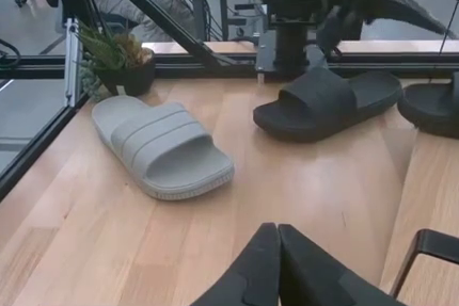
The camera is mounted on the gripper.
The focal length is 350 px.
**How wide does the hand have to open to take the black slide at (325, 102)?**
10 centimetres.

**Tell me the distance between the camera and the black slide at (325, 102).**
46 centimetres.

